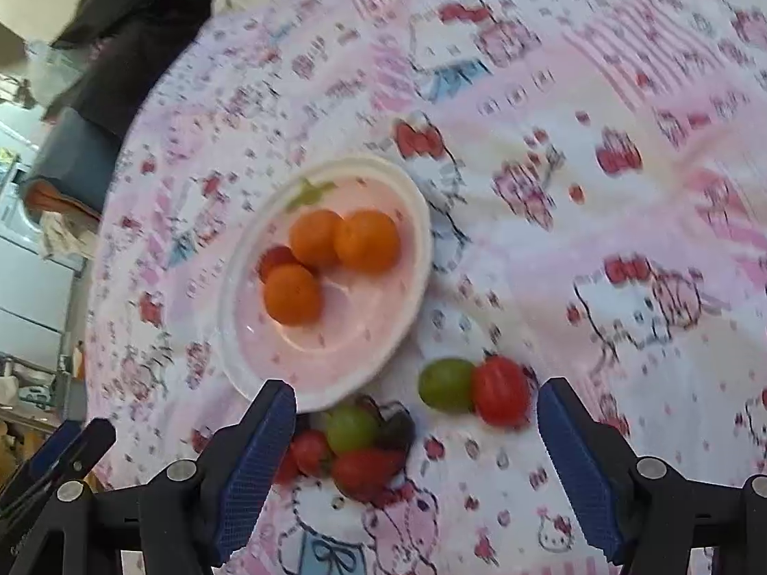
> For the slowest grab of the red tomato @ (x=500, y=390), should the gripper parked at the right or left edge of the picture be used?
left
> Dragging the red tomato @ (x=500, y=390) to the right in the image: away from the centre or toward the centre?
away from the centre
